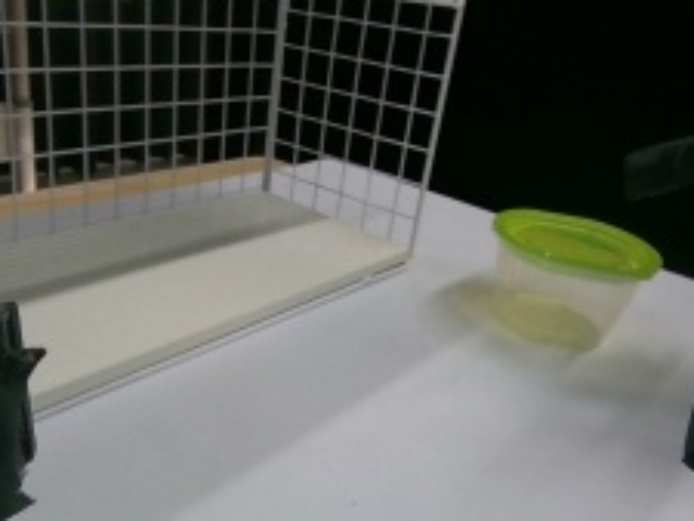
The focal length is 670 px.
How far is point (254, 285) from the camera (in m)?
0.421
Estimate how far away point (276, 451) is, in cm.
30.2
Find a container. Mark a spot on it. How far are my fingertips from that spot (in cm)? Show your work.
Where the fingertips would meet: pixel (353, 353), depth ~ 11.4 cm
Container: pixel (575, 266), depth ~ 37.9 cm
Ahead = object depth - fingertip depth = 37.9 - 11.4 = 26.5 cm
Right of the fingertips ~ 14.9 cm
Down from the fingertips ~ -3.2 cm
Straight-line distance = sqrt(ahead**2 + right**2 + down**2) = sqrt(26.5**2 + 14.9**2 + (-3.2)**2) = 30.6 cm
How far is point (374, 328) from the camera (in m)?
0.419
